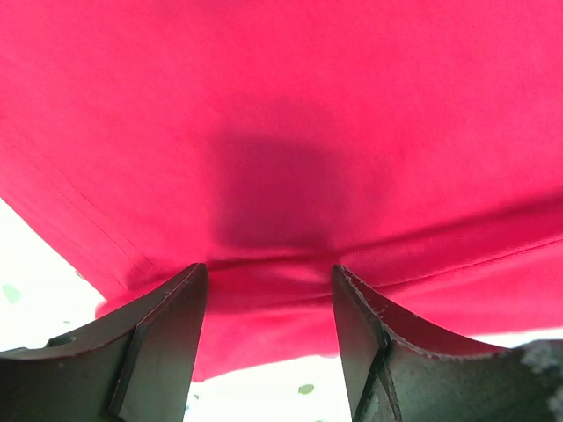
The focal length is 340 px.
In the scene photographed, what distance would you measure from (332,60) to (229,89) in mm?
36

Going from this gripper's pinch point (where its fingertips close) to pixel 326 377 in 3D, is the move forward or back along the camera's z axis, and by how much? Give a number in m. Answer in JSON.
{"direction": "forward", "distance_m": 0.073}

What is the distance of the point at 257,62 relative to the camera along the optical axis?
111 millimetres

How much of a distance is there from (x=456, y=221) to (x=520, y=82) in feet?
0.181

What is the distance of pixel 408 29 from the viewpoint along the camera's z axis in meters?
0.102

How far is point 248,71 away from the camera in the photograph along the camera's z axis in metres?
0.113

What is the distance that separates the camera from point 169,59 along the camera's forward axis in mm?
111

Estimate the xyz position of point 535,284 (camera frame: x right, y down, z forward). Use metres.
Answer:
(0.107, 0.030, 0.146)

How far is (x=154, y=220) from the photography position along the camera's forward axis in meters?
0.151

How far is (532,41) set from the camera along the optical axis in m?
0.100

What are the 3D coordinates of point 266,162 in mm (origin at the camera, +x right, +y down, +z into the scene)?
(-8, -20, 131)

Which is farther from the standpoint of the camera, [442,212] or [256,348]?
[256,348]

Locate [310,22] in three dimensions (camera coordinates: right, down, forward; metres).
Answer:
(0.007, -0.058, 0.102)

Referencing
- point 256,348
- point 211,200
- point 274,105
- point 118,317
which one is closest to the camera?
point 118,317

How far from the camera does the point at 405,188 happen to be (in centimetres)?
13.1

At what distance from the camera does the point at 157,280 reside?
16.5 cm

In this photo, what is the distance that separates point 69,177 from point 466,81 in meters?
0.155

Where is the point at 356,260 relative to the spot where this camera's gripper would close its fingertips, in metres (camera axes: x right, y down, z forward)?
(0.038, -0.004, 0.001)

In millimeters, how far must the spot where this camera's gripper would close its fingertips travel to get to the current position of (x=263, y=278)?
9

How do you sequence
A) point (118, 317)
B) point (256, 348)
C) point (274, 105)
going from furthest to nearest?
1. point (256, 348)
2. point (274, 105)
3. point (118, 317)

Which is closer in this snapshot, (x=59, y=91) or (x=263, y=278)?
(x=59, y=91)

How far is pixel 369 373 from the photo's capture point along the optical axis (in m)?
0.085

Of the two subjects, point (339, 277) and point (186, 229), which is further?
point (186, 229)

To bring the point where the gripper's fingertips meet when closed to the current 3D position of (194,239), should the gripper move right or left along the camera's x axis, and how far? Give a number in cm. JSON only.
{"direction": "left", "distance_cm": 3.3}

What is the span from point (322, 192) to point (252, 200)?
2.9cm

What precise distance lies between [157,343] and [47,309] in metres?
0.160

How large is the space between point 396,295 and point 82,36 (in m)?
0.153
